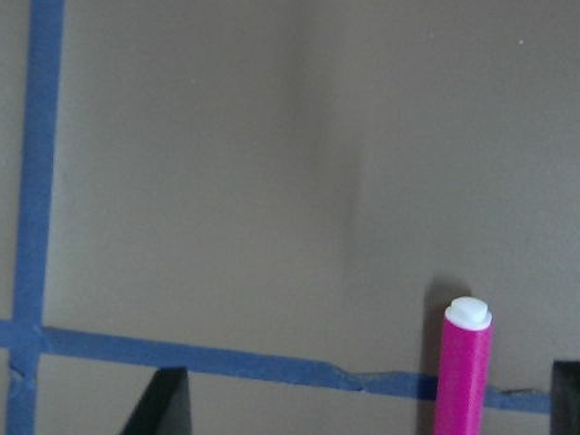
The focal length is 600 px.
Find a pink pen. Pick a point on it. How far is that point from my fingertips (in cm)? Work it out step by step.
Where the fingertips would meet: at (366, 378), depth: about 16.0 cm
Pink pen: at (467, 323), depth: about 19.6 cm
Forward = object depth - fingertip depth = 19.6 - 16.0 = 3.6 cm
Right of the fingertips: about 3.6 cm
Down from the fingertips: about -0.5 cm
Straight-line distance = sqrt(forward^2 + right^2 + down^2) = sqrt(3.6^2 + 3.6^2 + (-0.5)^2) = 5.1 cm
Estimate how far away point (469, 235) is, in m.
0.201
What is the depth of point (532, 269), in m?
0.205
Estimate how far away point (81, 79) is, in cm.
18.5
